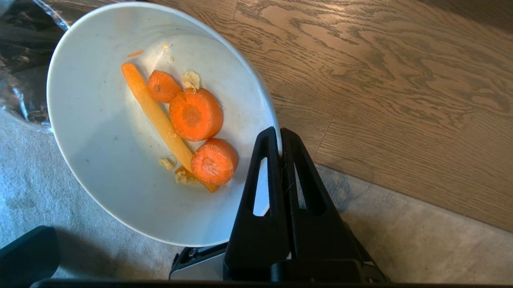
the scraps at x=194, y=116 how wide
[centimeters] 3.1 cm
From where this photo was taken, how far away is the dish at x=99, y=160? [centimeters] 14.8 cm
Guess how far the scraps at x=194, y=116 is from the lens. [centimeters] 14.6 cm
